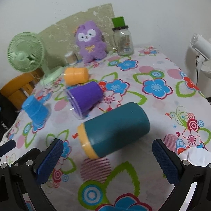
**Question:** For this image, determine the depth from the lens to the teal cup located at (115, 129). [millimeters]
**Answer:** 148 mm

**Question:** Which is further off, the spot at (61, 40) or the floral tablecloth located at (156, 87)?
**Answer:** the spot at (61, 40)

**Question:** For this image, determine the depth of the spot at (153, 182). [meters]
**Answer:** 0.118 m

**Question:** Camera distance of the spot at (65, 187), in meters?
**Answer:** 0.144 m

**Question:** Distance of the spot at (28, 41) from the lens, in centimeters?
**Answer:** 31.4 cm

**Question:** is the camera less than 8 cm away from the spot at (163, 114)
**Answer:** no

